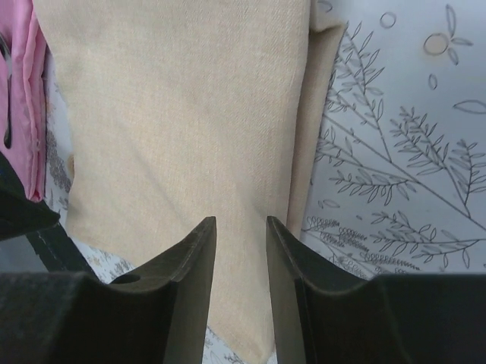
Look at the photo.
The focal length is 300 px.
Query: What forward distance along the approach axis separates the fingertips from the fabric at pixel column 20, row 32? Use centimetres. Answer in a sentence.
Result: It's 19.1 centimeters.
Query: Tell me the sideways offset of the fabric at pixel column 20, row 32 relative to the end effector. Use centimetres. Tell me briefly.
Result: 19.7 centimeters left or so.
